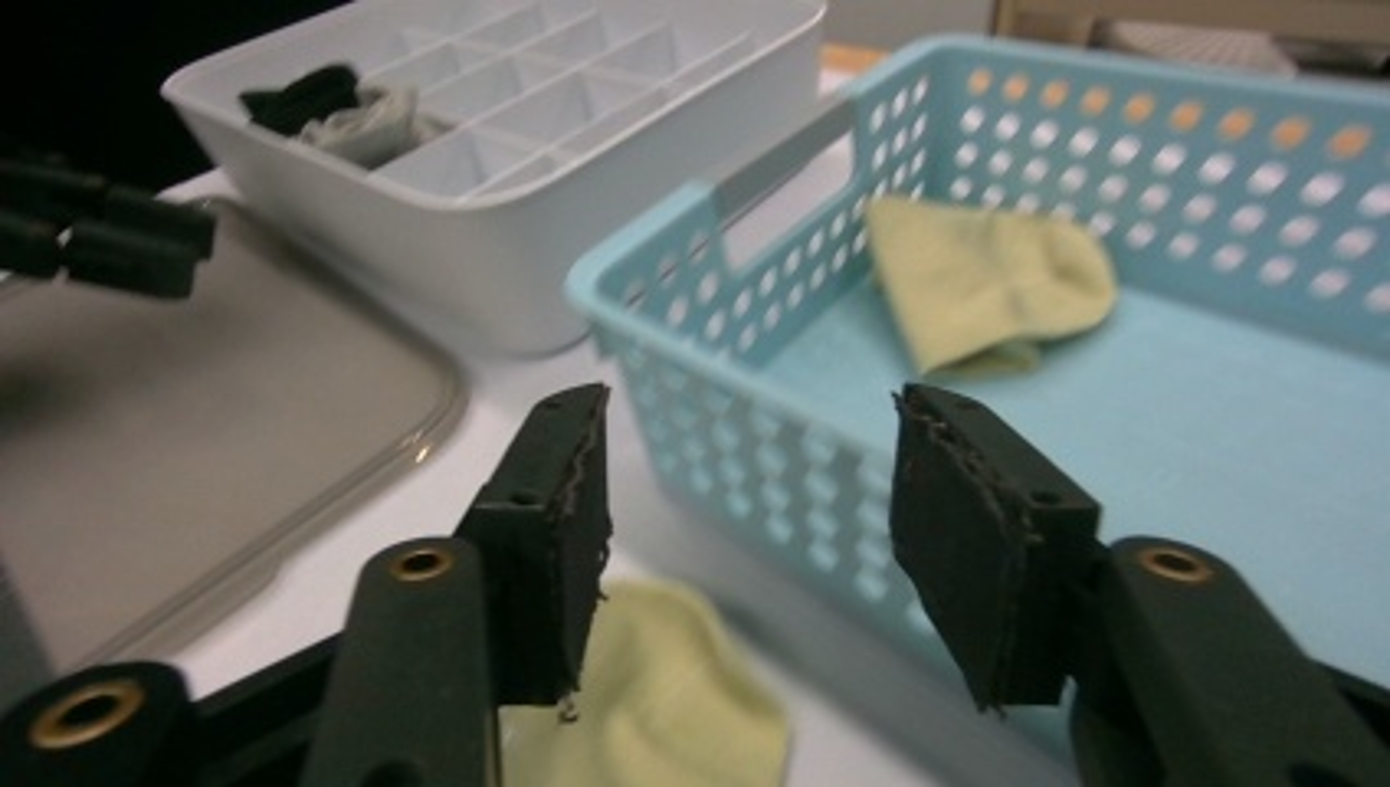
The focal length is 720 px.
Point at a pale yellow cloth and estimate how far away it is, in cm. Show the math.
Position in the image: (998, 277)
Endpoints: (883, 285), (1116, 285)
Size in the image = 1116 - 883 = 233 px
Real size ≈ 9.0 cm
Distance = focal length × real size / size in the image = 720 × 9.0 / 233 = 27.8 cm
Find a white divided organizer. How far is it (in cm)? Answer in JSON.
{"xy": [595, 96], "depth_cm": 39.4}
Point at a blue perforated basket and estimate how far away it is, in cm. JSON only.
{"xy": [1204, 408], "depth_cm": 23.7}
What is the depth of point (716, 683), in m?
0.187
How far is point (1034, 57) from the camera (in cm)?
26.8
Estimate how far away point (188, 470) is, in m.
0.277
